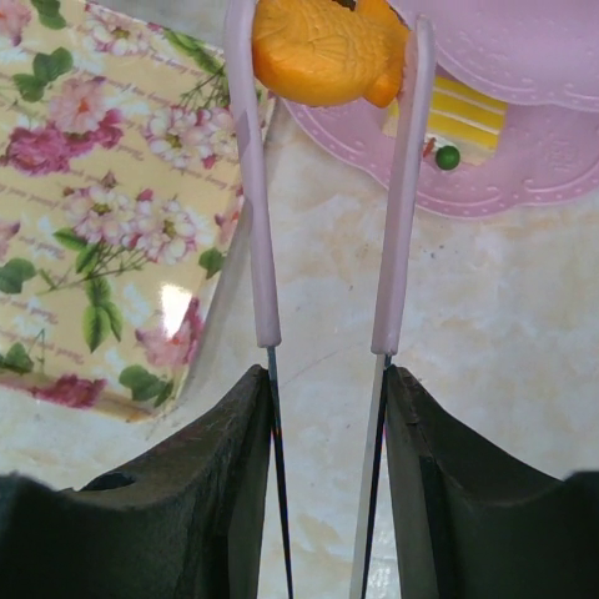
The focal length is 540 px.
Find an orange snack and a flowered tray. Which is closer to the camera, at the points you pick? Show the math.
Orange snack: at (327, 46), depth ~ 13.2 cm
Flowered tray: at (30, 190), depth ~ 29.2 cm
Comparison: 13.2 < 29.2
Closer to the camera: orange snack
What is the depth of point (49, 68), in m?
0.298
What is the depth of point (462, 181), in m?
0.320
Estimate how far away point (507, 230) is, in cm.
33.7
